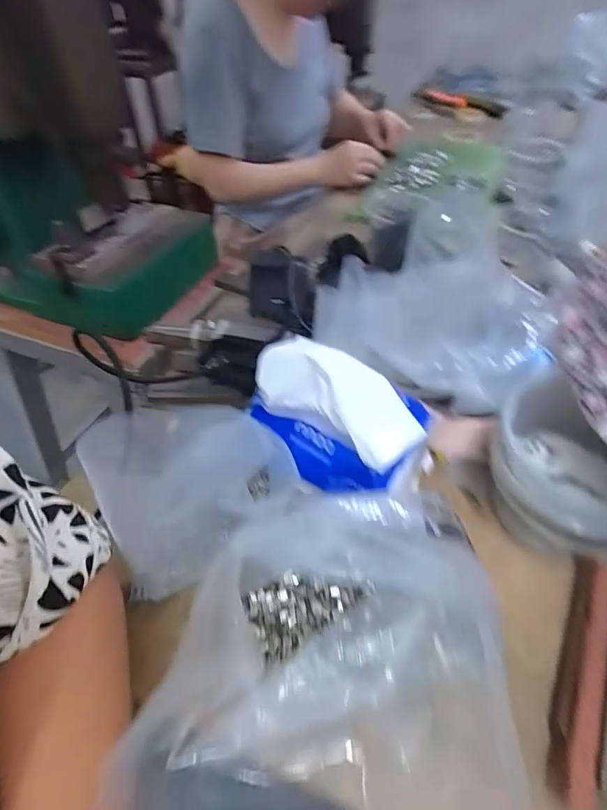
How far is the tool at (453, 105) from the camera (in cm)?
125.0
